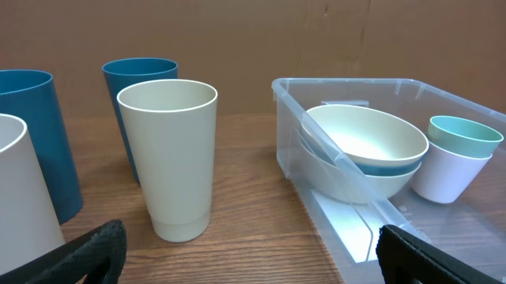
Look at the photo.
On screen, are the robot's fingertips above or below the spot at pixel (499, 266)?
above
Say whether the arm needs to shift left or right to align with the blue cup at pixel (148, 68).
left
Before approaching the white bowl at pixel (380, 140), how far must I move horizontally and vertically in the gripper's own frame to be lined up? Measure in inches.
8 inches right, 4 inches down
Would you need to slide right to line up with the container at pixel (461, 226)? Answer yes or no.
yes
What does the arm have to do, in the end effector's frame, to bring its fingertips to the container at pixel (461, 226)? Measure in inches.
11 inches right, 7 inches down, 7 inches forward
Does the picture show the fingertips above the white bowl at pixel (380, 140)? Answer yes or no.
no
